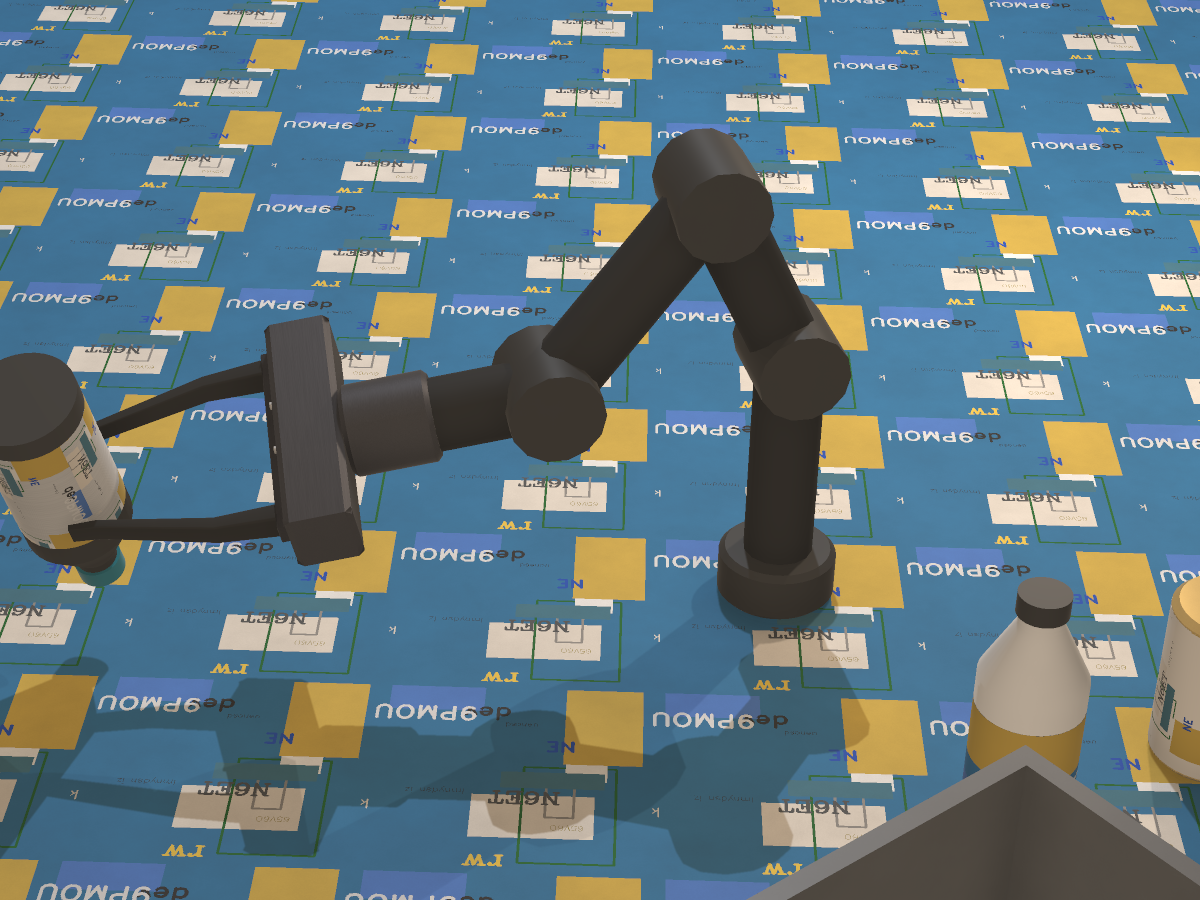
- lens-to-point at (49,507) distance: 1.43 metres
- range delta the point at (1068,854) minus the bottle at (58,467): -0.20 metres
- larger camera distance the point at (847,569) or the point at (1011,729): the point at (847,569)
